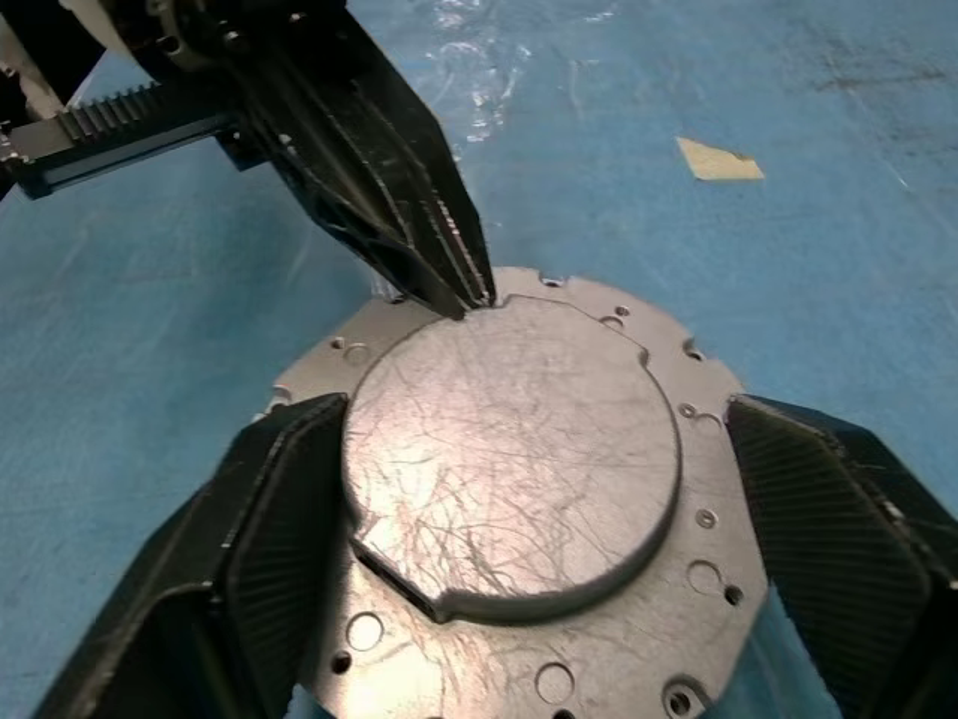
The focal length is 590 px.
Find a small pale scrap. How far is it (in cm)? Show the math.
Position in the image: (710, 164)
Edge pixels: (684, 156), (762, 179)
Size in pixels = √((762 - 684)² + (179 - 156)²) = 81 px
Real size ≈ 2.7 cm
Depth = focal length × real size / size in pixels = 590 × 2.7 / 81 = 19.7 cm
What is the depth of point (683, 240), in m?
0.181
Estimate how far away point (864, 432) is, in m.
0.076
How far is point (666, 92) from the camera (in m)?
0.236
